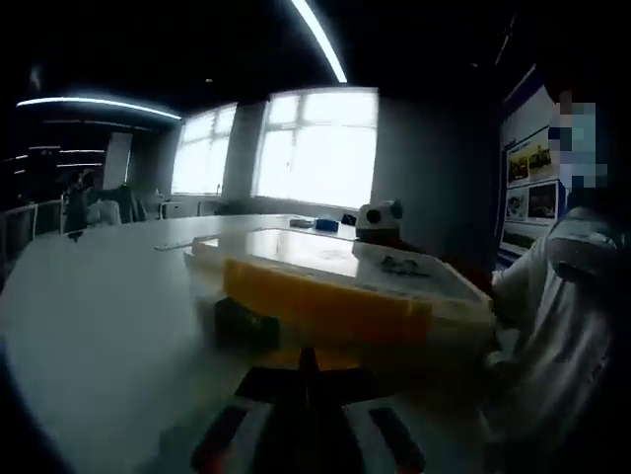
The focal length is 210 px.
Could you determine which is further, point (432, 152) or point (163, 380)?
point (432, 152)

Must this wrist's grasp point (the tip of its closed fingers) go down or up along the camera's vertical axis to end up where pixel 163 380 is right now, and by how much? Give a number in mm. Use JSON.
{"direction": "down", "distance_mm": 47}

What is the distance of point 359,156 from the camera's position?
100.08 inches

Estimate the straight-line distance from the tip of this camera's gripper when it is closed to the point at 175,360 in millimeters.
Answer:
121

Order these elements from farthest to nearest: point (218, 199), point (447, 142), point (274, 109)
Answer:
point (218, 199), point (274, 109), point (447, 142)

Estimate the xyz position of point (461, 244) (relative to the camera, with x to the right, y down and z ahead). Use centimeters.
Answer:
(188.8, -7.6, 221.0)

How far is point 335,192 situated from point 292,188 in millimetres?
655

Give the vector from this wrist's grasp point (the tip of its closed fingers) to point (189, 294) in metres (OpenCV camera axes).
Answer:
(-0.168, 0.010, 0.122)

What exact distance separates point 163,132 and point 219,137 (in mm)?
2355

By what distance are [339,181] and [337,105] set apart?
1188 millimetres

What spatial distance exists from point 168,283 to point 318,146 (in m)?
2.890

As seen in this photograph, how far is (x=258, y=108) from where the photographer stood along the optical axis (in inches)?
113.03

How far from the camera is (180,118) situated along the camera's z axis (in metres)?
3.450

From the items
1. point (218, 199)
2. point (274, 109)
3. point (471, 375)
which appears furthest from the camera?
point (218, 199)

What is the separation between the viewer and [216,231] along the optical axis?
2.351ft

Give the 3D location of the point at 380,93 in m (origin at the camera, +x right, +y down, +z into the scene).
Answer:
(0.916, -2.195, 2.225)

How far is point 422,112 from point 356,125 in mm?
964

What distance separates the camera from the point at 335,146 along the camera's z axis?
262.7 centimetres

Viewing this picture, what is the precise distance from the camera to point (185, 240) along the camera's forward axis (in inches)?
20.93

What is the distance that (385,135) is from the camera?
2.341 meters

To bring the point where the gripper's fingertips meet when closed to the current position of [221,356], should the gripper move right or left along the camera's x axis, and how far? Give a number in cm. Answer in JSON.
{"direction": "left", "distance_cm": 7.8}

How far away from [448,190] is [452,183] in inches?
4.42

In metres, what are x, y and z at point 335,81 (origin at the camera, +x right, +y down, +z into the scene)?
(0.319, -2.553, 2.407)

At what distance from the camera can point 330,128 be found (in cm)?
260.0

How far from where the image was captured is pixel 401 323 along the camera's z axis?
10.5 centimetres

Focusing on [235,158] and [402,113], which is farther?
[235,158]
